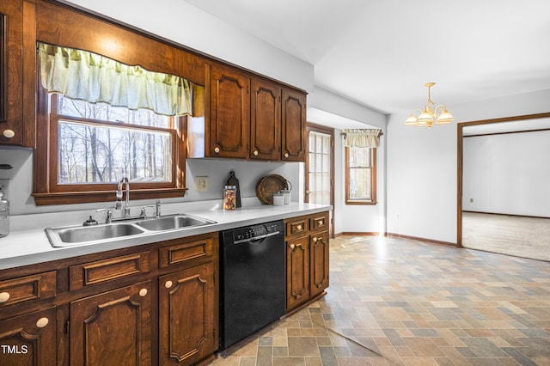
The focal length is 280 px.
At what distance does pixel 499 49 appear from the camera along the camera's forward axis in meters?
2.74

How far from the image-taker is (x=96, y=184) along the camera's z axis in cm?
197

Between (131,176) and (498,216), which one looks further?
(498,216)

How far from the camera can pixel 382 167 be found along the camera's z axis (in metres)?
5.59

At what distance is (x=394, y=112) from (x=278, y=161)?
365cm

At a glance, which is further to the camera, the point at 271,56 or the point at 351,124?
the point at 351,124

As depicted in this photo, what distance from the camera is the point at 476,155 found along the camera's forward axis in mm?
8344

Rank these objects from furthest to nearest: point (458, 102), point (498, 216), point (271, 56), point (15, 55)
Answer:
1. point (498, 216)
2. point (458, 102)
3. point (271, 56)
4. point (15, 55)

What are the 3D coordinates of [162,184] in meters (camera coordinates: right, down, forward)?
(-0.93, 0.01, 2.31)

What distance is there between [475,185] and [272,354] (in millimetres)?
9037

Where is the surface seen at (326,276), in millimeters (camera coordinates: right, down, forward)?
(523, 954, 2842)

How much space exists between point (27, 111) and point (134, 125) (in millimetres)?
804

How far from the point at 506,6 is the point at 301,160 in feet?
6.65

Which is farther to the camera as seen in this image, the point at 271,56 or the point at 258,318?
the point at 271,56

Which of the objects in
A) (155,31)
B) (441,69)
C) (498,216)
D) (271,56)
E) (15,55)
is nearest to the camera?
(15,55)

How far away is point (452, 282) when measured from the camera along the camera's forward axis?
327 centimetres

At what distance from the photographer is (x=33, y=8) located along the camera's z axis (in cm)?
144

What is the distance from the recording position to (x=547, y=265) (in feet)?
12.7

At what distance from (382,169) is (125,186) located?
485 centimetres

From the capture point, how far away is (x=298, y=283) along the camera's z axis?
251 centimetres

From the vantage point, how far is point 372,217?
5.64 meters

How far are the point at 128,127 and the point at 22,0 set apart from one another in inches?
35.9

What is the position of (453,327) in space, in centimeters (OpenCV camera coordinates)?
(147, 119, 228)
